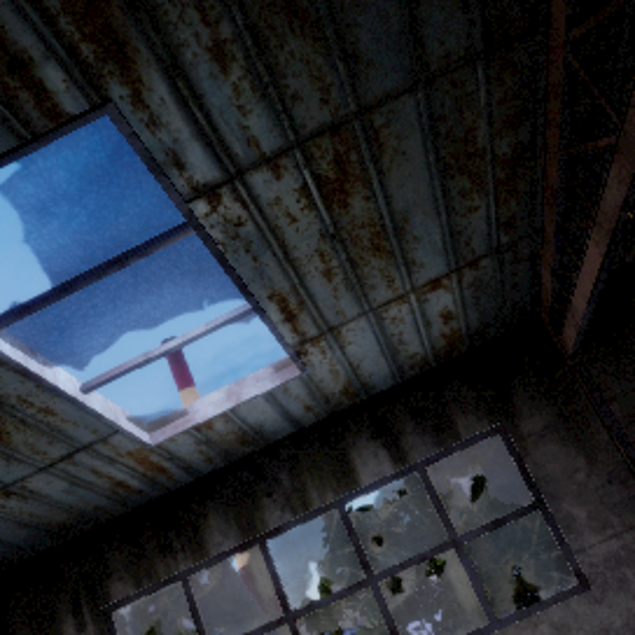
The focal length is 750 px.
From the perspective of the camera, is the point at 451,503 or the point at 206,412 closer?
the point at 206,412

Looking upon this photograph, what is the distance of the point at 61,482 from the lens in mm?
8347

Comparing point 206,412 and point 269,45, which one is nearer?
point 269,45

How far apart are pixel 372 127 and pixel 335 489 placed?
5.21m

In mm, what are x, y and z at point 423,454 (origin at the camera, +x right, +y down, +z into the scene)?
(1297, 1688, 9225)

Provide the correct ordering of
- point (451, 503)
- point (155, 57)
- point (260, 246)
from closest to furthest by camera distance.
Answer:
point (155, 57) < point (260, 246) < point (451, 503)

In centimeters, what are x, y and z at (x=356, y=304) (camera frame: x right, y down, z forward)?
(38, -13, 753)

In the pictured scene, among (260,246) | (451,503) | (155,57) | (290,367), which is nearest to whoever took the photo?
(155,57)

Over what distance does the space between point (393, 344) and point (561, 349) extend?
7.28 ft

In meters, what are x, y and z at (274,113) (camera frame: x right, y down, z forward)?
(-0.30, -1.36, 5.01)

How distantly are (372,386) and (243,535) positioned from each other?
8.15 feet

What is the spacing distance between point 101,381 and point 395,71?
3.96 meters

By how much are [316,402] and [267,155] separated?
4437 mm

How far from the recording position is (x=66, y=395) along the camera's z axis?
22.4ft

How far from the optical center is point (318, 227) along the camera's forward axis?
20.5 ft

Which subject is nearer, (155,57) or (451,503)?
(155,57)

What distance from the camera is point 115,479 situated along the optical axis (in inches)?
347

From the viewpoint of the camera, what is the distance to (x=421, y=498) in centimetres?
2837

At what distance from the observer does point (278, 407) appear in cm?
886

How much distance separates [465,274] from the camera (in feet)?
25.8

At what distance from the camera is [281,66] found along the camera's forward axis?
471 centimetres

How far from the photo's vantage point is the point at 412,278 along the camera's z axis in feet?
24.7

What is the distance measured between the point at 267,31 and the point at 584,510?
6.64 metres
